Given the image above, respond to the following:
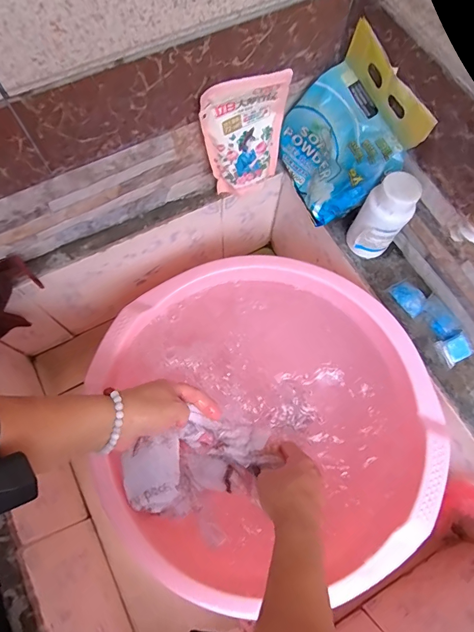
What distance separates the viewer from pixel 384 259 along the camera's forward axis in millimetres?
531

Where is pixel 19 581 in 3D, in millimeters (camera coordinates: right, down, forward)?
(-219, 267, 388)

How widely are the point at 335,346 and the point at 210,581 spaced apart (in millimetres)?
309

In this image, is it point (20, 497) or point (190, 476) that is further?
point (190, 476)

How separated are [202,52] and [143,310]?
0.956ft

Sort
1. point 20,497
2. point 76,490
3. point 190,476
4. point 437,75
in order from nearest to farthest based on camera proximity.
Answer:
point 20,497 → point 437,75 → point 190,476 → point 76,490

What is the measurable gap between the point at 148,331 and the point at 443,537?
54.2cm

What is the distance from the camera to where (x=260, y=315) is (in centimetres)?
52.3

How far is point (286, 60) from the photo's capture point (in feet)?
1.455

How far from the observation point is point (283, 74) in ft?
1.382

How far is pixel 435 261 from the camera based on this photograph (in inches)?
18.94

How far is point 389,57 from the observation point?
1.323 ft

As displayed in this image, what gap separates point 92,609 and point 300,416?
1.128 feet

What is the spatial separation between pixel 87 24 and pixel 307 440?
0.479m

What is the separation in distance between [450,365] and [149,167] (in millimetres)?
445

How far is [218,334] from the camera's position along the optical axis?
0.506 metres

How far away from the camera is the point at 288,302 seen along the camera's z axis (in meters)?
0.526

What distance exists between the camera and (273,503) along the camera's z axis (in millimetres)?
389

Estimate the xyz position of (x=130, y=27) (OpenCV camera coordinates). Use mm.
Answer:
(-92, -249, 332)

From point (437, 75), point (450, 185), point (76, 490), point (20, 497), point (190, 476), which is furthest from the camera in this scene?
point (76, 490)

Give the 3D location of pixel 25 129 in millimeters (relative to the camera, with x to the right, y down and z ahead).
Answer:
(-200, -176, 364)

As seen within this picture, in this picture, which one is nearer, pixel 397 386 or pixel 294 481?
pixel 294 481
